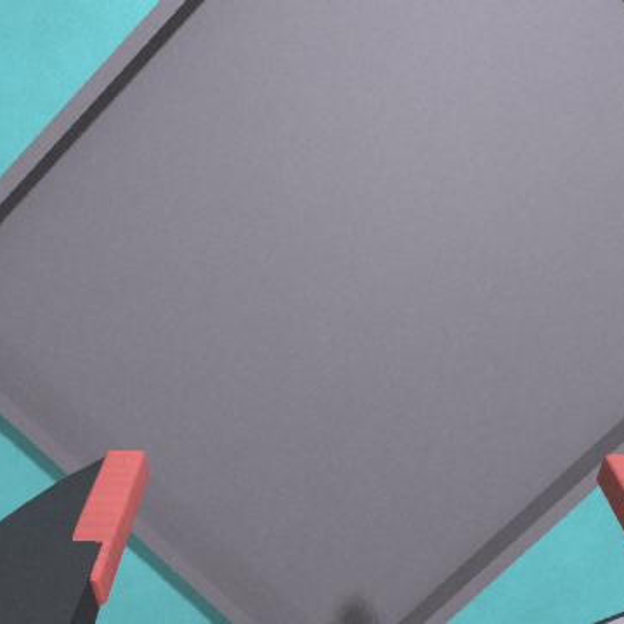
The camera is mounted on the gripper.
> Do you know how far the fingertips are from the tray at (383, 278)? I need it in millimeters. Return JSON.
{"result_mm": 109}
> How far are the fingers' ends from the surface at (16, 129)? I need it in millimeters. Return JSON.
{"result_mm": 176}
> What's the left-right separation from the fingertips to the surface at (321, 441)? I need it in millimeters. Return JSON. Use signs: + is right.
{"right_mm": -8}
> Looking down from my wrist, is the surface at (416, 503) off to my left? Return JSON.
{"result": false}
